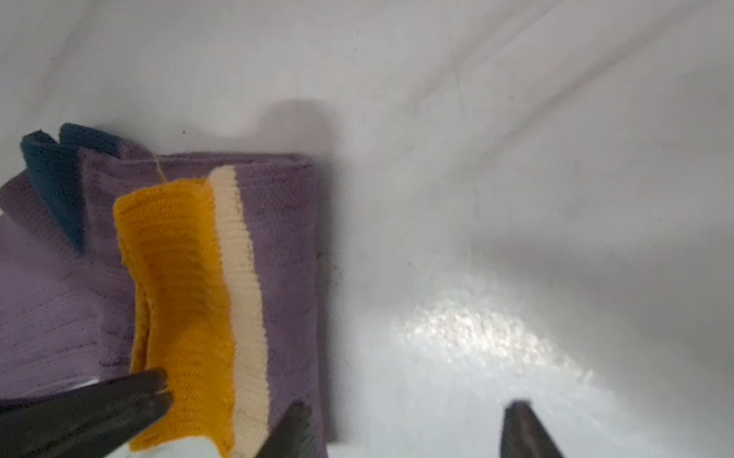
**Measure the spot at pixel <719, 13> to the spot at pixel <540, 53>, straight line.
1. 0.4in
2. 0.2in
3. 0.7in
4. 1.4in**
4

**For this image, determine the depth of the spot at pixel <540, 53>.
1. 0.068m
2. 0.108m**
2

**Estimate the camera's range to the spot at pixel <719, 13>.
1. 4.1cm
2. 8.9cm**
2

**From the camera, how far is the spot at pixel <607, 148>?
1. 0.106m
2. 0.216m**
1

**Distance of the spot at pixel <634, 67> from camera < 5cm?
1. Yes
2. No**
2

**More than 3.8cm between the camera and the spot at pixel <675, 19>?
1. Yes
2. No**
1

